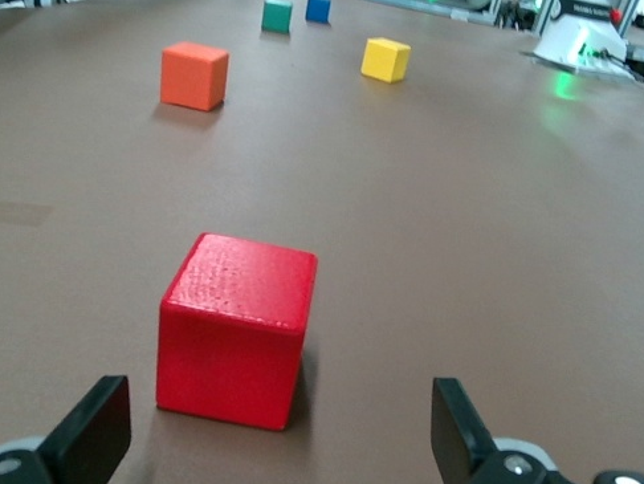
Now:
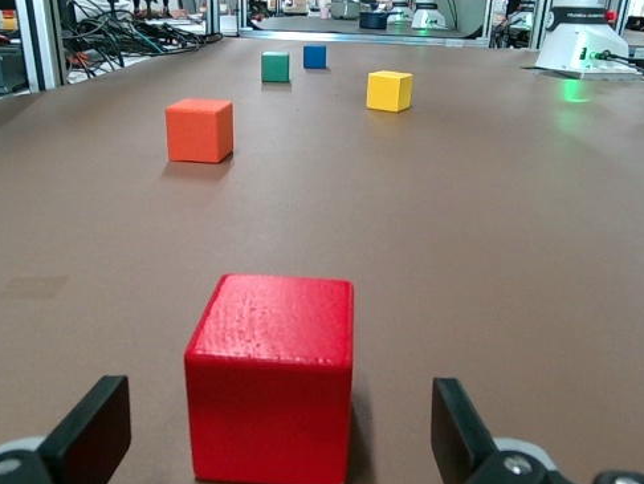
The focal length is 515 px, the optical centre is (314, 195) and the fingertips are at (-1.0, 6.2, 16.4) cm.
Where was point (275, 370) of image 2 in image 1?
[237, 326]
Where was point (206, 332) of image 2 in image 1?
[181, 284]
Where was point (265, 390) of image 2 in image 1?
[227, 342]
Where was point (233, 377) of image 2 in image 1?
[201, 327]
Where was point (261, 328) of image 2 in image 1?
[230, 287]
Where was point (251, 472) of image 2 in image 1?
[205, 408]
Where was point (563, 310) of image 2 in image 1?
[507, 301]
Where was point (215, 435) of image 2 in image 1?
[178, 373]
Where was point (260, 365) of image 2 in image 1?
[225, 320]
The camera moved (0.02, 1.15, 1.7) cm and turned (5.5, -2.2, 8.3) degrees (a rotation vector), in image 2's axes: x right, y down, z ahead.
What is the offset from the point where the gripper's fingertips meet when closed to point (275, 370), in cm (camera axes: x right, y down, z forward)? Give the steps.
In image 1: (237, 326)
Lens distortion: small
Corrected for the turn = (237, 326) rotated by (-5.5, 2.2, -8.3) degrees = (279, 388)
Shift in y = 388 - 370 = 18 px
Pixels from centre = 388 - 195 = 193 px
Depth = (focal length × move down - pixels from centre × move ahead) / shift = (515 × 1.15 - 193 × 1.7) / 18 = (592.25 - 328.1) / 18 = 264.15 / 18 = 14.7 cm
Right of the camera = (x - centre x) × depth / focal length = (275 - 314) × 14.7 / 515 = -1.1 cm
Down from the camera = (y - centre y) × depth / focal length = (370 - 195) × 14.7 / 515 = 5.0 cm
From the fingertips = (right, down, depth) - fingertips = (-1.1, 5.0, 14.7) - (-1.0, 6.2, 16.4) = (-0.1, -1.2, -1.7) cm
Between the fingers? maybe
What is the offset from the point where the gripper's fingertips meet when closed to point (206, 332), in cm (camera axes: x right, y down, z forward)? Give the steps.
In image 1: (181, 284)
Lens distortion: small
Corrected for the turn = (181, 284) rotated by (-5.5, 2.2, -8.3) degrees = (217, 352)
Shift in y = 352 - 332 = 20 px
Pixels from centre = 352 - 195 = 157 px
Depth = (focal length × move down - pixels from centre × move ahead) / shift = (515 × 1.15 - 157 × 1.7) / 20 = (592.25 - 266.9) / 20 = 325.35 / 20 = 16.3 cm
Right of the camera = (x - centre x) × depth / focal length = (206 - 314) × 16.3 / 515 = -3.4 cm
Down from the camera = (y - centre y) × depth / focal length = (332 - 195) × 16.3 / 515 = 4.3 cm
From the fingertips = (right, down, depth) - fingertips = (-3.4, 4.3, 16.3) - (-1.0, 6.2, 16.4) = (-2.4, -1.9, -0.1) cm
Between the fingers? no
